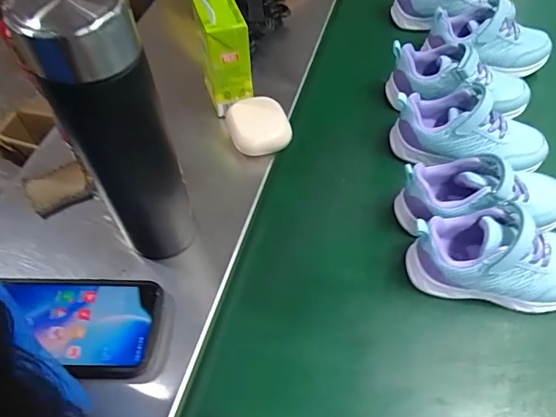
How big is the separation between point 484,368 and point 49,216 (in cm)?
42.7

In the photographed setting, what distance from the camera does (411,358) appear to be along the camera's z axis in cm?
38.1

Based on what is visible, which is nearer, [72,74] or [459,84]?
[72,74]

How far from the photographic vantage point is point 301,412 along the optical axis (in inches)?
14.14

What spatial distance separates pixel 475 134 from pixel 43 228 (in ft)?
1.456

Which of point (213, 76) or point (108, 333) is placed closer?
point (108, 333)

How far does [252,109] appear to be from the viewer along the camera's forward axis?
50.8cm

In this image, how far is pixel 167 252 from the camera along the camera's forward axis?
0.419 m

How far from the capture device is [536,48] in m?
0.578

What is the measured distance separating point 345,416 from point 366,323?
8.3 centimetres

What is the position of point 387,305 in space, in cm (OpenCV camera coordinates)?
(10.3, 9.1, 41.0)

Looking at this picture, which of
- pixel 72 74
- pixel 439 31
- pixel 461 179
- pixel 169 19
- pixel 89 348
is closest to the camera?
pixel 72 74

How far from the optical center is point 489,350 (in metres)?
0.382

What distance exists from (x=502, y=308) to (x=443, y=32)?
1.159 ft

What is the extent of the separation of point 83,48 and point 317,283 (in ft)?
0.896

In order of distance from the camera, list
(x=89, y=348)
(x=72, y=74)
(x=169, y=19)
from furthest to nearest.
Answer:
(x=169, y=19) → (x=89, y=348) → (x=72, y=74)

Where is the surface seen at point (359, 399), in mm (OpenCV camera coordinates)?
(68, 159, 363)

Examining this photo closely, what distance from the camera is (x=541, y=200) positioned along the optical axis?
1.385 ft

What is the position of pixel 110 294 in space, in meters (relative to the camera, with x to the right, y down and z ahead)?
(-0.140, 0.073, 0.391)

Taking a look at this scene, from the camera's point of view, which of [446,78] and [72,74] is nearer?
[72,74]

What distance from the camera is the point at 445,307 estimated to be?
0.409 meters

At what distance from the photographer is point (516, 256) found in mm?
364

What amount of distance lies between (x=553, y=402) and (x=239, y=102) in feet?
1.391
